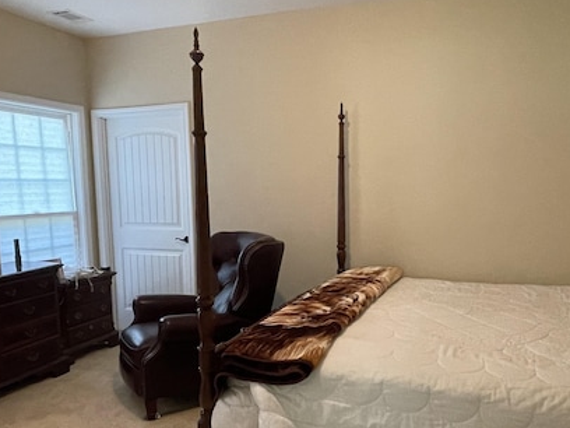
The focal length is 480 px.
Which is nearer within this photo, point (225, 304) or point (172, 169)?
point (225, 304)

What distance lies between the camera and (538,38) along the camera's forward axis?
3.13 meters

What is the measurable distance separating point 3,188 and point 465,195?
345cm

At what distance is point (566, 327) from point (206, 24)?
3412 millimetres

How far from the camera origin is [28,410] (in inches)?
120

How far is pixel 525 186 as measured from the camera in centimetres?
319

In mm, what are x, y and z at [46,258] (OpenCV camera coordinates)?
(-2016, 386, 4227)

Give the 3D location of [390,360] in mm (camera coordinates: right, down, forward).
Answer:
(404, 558, 1785)

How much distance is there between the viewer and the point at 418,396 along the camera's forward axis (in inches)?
64.7

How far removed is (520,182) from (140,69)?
10.5 ft

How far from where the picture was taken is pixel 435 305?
101 inches

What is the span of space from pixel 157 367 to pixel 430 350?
5.64 ft

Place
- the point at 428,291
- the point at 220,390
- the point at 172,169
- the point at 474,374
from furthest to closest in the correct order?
the point at 172,169 → the point at 428,291 → the point at 220,390 → the point at 474,374

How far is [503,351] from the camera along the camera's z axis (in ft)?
6.02

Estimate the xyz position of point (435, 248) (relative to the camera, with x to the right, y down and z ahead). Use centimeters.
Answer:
(110, 25, 344)

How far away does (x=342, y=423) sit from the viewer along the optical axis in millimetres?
1744

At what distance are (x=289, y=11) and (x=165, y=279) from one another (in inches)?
97.8

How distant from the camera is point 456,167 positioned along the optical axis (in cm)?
336

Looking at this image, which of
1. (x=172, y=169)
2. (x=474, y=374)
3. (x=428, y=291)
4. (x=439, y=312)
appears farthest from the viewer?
(x=172, y=169)

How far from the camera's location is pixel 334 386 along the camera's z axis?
1.76 meters

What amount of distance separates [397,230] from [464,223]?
0.48m

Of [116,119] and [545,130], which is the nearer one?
[545,130]

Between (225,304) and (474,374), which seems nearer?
(474,374)
